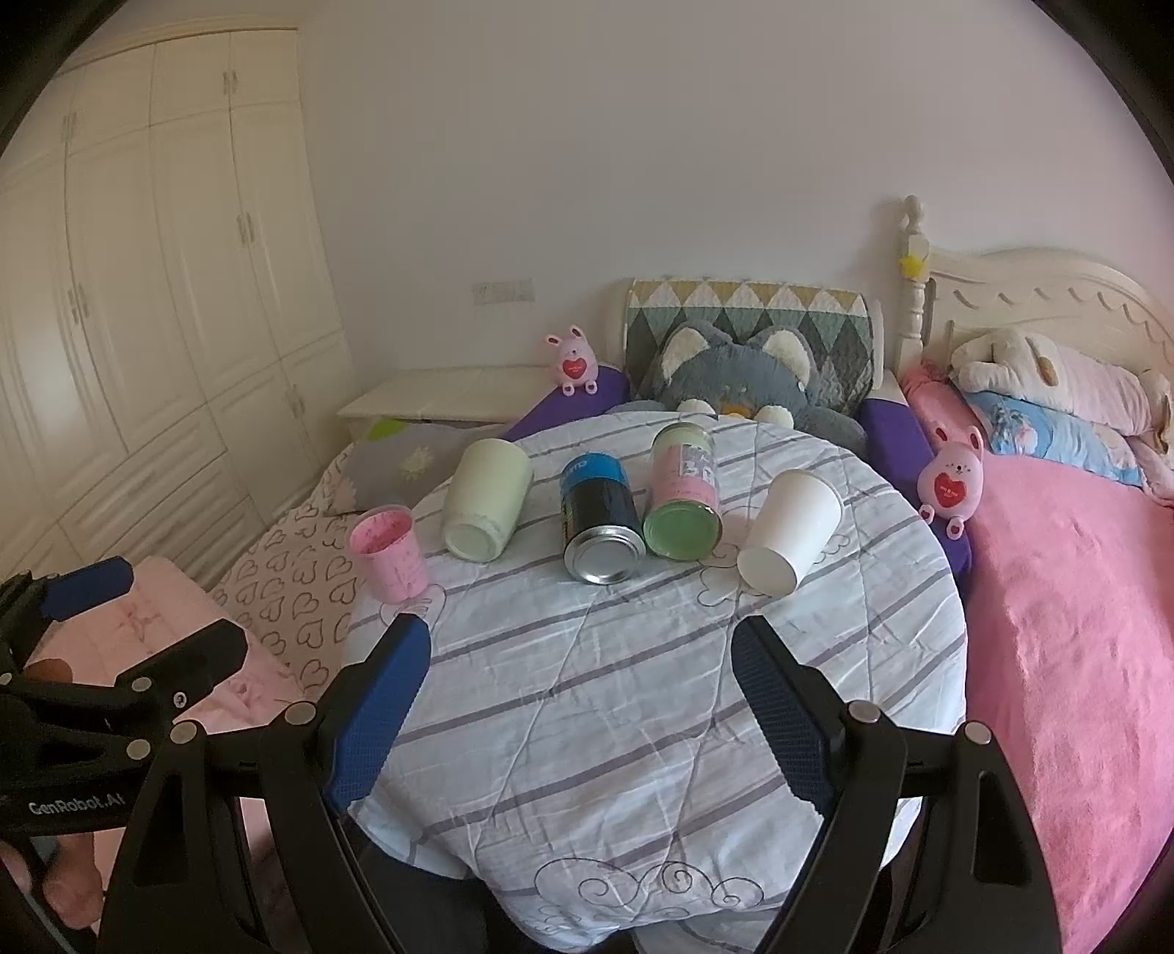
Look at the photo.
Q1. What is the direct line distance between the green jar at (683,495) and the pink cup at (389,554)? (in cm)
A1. 23.8

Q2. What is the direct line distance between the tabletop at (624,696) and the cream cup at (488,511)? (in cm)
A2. 19.4

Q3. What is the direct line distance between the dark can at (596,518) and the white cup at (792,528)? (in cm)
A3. 15.0

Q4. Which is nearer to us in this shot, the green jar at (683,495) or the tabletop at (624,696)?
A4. tabletop

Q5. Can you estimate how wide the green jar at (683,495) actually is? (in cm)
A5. 5.9

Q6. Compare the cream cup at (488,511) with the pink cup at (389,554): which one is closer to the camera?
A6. pink cup

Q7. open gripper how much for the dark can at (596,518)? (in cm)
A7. 6.1

